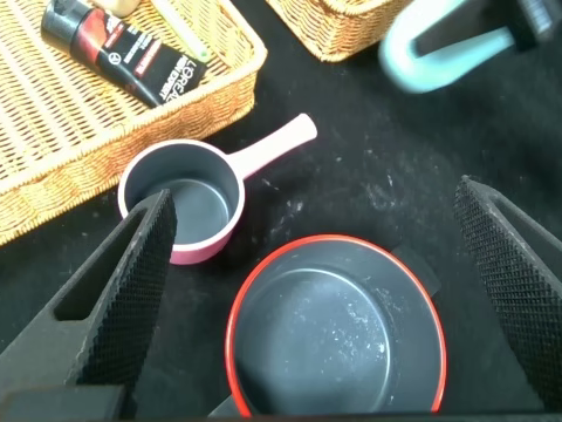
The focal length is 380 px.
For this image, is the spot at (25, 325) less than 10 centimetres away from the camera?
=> No
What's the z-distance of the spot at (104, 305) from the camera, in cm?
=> 8
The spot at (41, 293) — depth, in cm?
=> 28
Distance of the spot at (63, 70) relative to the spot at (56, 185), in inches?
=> 5
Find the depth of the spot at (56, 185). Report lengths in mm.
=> 269
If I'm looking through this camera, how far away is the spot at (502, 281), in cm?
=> 10
